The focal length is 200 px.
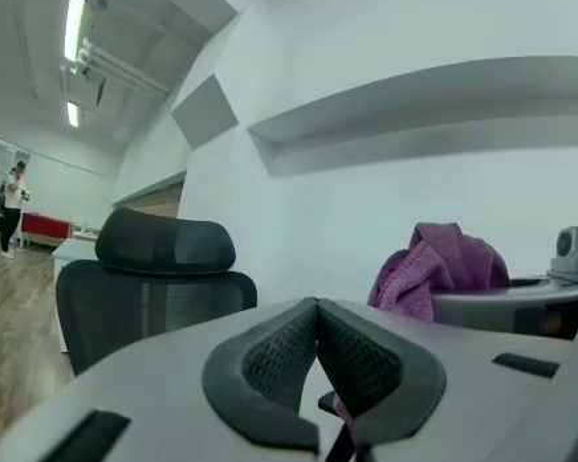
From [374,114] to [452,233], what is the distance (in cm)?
57.2

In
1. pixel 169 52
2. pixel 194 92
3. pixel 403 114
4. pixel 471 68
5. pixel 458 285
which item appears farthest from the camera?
pixel 169 52

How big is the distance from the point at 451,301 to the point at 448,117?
0.593 meters

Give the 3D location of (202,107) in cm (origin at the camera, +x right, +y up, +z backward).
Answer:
(-37.5, 49.7, -71.2)

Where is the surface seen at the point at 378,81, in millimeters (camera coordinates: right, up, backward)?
(220, 377, -386)

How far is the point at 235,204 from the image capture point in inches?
27.54

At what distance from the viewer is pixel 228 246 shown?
60.9 centimetres

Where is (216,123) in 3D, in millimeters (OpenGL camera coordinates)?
(-309, 432, -738)

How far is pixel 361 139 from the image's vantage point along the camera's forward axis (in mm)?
575

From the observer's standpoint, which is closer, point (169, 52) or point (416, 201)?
point (416, 201)

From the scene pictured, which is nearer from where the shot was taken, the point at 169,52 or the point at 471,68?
the point at 471,68

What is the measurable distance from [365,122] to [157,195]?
2.039 metres

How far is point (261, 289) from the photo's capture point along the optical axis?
0.773m

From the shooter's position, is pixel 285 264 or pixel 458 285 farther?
pixel 285 264

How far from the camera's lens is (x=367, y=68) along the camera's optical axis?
15.87 inches

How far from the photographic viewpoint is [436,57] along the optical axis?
11.30 inches

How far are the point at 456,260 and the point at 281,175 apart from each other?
73.8cm

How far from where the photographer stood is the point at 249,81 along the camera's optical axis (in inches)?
26.88

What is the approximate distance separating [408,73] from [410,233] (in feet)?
1.349

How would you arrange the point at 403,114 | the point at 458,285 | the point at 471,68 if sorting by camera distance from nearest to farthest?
the point at 458,285, the point at 471,68, the point at 403,114

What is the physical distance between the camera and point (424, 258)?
100mm

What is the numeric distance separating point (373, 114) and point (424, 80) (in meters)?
0.194

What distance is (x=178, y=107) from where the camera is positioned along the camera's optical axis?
0.777 m
